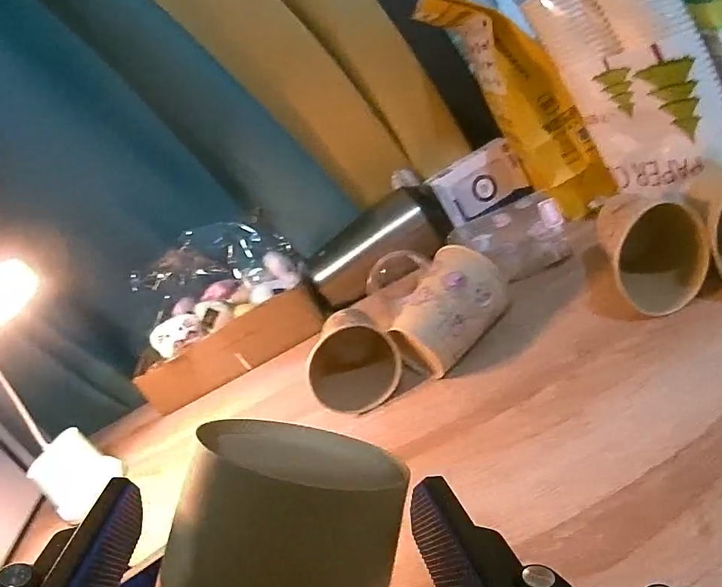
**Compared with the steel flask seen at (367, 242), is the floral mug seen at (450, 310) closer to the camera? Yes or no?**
yes

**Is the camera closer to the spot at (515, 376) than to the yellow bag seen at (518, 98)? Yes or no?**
yes

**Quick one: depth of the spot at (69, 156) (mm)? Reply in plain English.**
The estimated depth of the spot at (69, 156) from the camera is 502 millimeters.

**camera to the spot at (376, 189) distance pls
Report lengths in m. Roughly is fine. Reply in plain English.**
Seen from the camera, the spot at (376, 189) lies at a depth of 0.56 meters.

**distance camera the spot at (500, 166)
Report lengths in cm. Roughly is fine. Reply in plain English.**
The spot at (500, 166) appears at a camera distance of 53 centimeters.

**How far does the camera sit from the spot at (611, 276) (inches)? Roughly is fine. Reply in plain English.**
The depth of the spot at (611, 276) is 13 inches.

